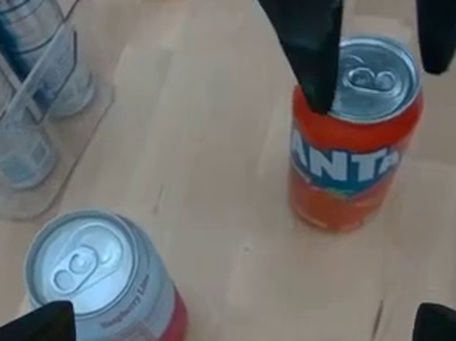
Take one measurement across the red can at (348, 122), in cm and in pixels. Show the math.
Real span: about 12.1 cm
Opposite edges: (305, 221), (385, 39)
Apparent span = sqrt((385 - 305)^2 + (221 - 39)^2) = 199 px
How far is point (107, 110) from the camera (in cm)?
41.9
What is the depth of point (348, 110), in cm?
24.4
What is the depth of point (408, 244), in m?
0.337
